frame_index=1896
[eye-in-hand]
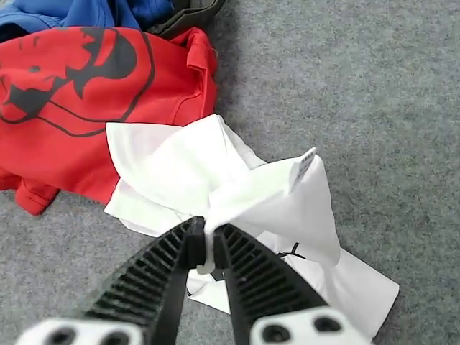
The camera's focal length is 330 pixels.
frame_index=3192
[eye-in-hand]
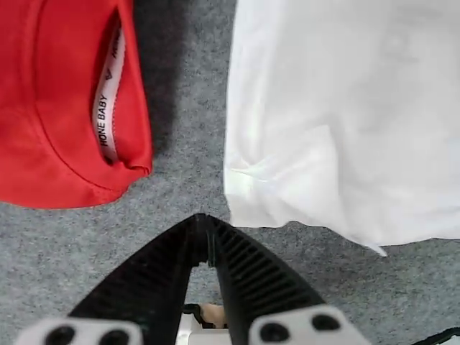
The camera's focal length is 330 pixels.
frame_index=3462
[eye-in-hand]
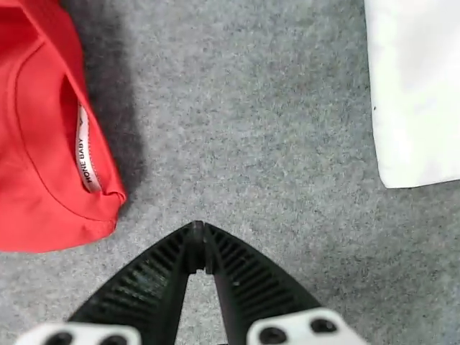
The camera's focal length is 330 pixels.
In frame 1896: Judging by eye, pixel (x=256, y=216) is 14.6 cm from the camera.
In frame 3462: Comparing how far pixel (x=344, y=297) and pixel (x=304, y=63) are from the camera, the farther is pixel (x=344, y=297).
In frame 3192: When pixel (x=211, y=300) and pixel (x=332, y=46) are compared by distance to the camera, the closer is pixel (x=332, y=46).
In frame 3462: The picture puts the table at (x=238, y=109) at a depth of 19.7 cm.
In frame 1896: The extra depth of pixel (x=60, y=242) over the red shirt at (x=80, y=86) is 4.8 cm.
